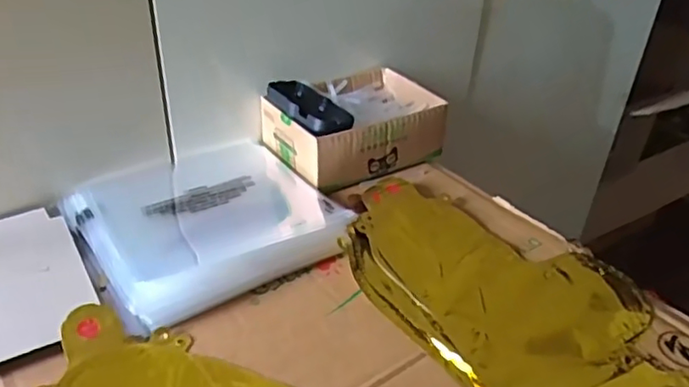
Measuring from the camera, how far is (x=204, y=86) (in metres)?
0.794

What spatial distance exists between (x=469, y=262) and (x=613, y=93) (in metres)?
0.867

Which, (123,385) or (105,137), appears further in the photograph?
(105,137)

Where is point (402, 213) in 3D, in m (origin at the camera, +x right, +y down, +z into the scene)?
(0.059, 0.020, 0.617)

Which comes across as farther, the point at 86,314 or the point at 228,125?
the point at 228,125

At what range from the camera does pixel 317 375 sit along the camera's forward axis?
47.1 cm

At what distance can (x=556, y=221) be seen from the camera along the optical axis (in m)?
1.435

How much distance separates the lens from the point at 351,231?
1.940 ft

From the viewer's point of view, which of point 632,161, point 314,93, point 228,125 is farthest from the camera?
point 632,161

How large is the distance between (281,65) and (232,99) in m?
0.079

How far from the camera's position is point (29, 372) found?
0.457m

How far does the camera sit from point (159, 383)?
1.477 ft

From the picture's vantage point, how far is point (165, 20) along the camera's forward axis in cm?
76.0

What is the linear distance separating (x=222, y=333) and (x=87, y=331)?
0.104m

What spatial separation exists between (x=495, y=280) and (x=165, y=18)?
510 mm

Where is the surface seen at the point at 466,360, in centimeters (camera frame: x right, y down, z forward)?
(9.7, 13.2, 48.3)

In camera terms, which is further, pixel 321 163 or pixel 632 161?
pixel 632 161

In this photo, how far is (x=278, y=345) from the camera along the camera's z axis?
494 millimetres

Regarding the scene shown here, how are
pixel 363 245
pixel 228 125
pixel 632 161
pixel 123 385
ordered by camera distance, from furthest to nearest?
pixel 632 161
pixel 228 125
pixel 363 245
pixel 123 385

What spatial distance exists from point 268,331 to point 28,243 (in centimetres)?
24.5

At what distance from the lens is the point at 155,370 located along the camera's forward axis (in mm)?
458

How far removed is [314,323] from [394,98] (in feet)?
1.209

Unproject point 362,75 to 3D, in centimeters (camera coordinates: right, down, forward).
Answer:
(2.4, -15.4, 79.7)
